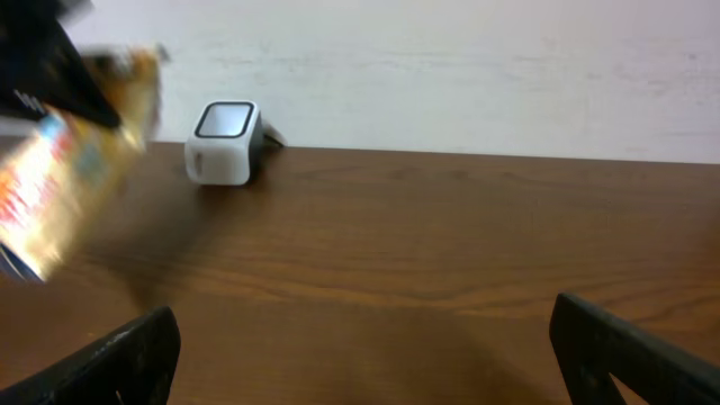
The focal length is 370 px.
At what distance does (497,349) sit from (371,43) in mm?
431

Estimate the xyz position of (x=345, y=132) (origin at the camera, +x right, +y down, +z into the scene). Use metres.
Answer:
(-0.018, -0.113, 0.602)

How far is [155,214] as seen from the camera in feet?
1.466

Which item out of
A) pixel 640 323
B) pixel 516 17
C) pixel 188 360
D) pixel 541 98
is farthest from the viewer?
pixel 541 98

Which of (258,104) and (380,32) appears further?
(258,104)

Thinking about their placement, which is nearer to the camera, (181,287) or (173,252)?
(181,287)

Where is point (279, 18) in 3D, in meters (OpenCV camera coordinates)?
(-0.111, -0.263, 0.523)

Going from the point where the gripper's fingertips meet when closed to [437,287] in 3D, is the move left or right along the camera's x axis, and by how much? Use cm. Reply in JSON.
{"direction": "right", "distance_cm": 7.5}

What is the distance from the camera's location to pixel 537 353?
278 mm

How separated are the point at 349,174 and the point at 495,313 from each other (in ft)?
0.953

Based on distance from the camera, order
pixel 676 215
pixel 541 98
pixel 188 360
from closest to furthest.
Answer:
pixel 188 360, pixel 676 215, pixel 541 98

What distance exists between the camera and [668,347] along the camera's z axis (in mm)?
65

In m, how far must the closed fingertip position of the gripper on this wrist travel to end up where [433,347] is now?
0.214

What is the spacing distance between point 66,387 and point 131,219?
0.438 meters

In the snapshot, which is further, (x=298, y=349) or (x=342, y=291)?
(x=342, y=291)

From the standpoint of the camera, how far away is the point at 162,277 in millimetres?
353

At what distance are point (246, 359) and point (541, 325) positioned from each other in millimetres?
238

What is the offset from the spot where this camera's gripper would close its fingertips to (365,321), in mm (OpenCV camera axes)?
(7, 66, 212)

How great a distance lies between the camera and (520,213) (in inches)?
17.56

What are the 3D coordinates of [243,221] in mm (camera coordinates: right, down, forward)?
(-135, 24, 434)

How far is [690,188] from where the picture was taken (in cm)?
49.7

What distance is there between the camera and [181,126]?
2.061 ft

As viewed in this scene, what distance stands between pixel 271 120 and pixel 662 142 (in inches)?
24.10

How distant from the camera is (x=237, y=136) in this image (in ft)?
1.611

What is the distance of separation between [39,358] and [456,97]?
55.4 centimetres

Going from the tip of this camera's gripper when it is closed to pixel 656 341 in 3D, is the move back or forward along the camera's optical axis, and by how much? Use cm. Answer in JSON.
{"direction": "back", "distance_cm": 2.8}

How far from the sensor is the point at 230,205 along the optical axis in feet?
1.524
